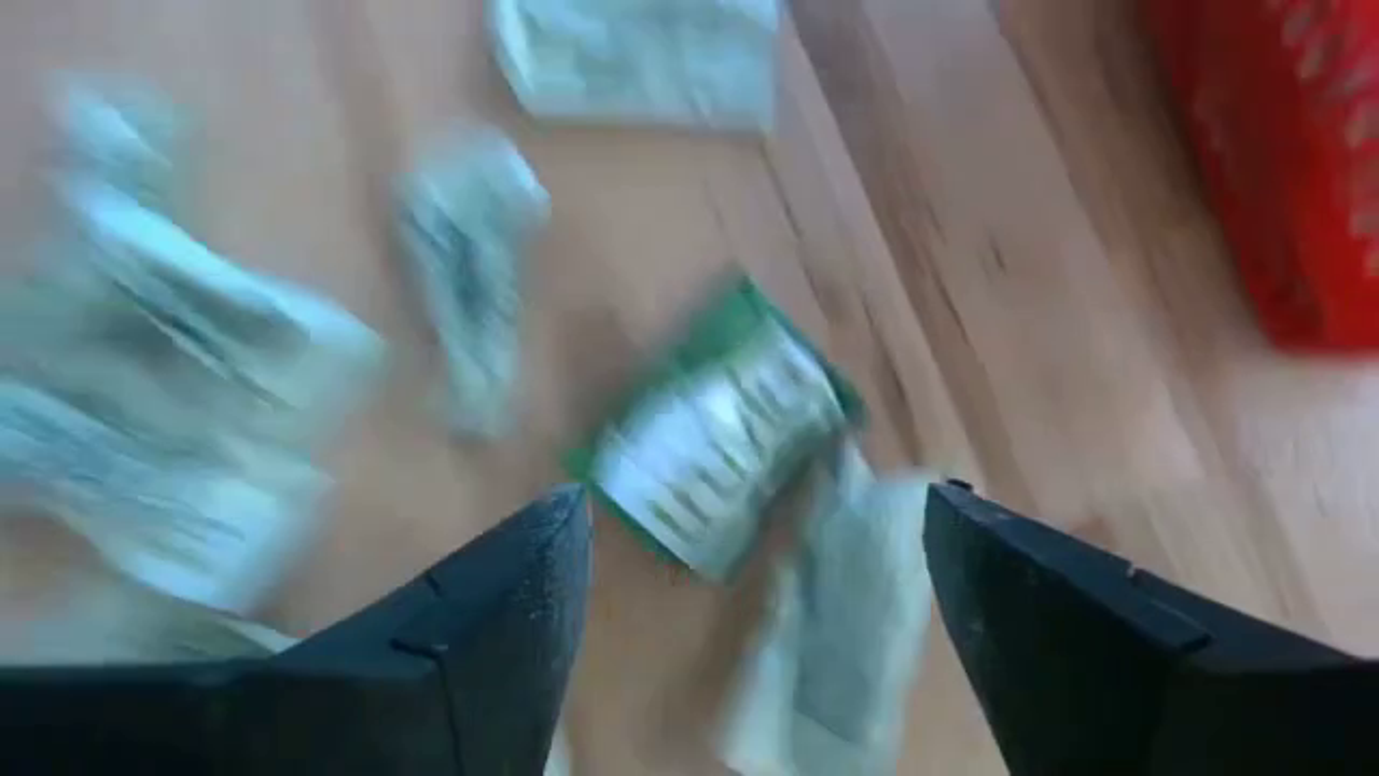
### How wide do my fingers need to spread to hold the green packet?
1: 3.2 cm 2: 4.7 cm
2

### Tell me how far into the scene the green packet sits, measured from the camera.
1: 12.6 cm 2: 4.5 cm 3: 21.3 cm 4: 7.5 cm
1

